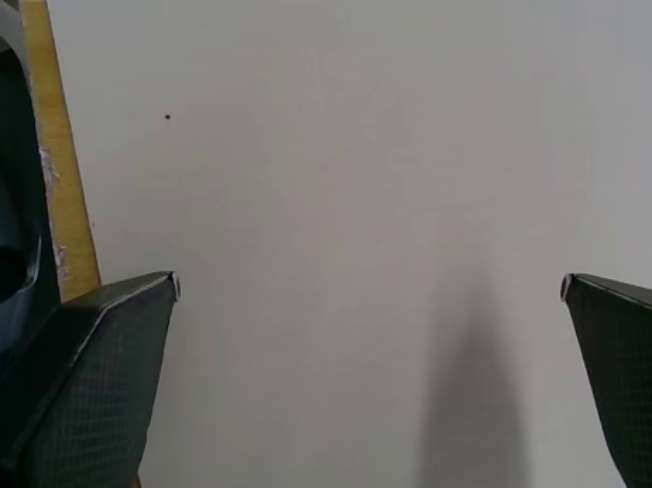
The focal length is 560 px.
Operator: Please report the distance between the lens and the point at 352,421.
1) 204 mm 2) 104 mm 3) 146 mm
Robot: 2) 104 mm
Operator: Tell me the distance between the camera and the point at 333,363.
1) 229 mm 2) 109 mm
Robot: 2) 109 mm
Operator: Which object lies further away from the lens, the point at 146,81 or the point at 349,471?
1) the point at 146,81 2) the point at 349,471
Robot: 1) the point at 146,81
